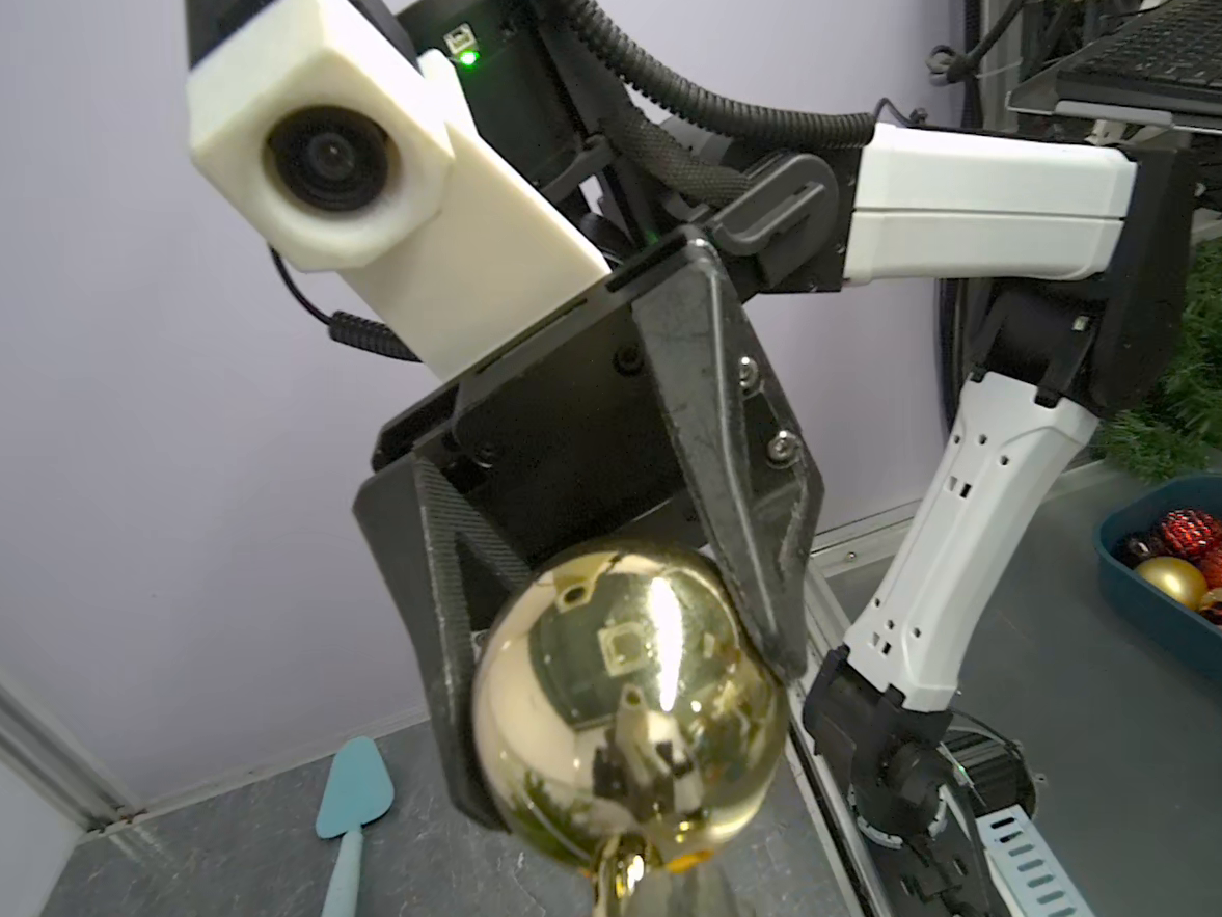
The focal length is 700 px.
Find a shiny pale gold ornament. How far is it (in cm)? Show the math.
Position in the image: (631, 701)
Opposite edges: (527, 587), (724, 844)
Size in pixels = √((724 - 527)² + (844 - 587)²) = 324 px
True size ≈ 4.7 cm
Depth = focal length · true size / size in pixels = 700 · 4.7 / 324 = 10.2 cm
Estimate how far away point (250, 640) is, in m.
0.70
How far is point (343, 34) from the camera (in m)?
0.10
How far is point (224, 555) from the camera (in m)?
0.65
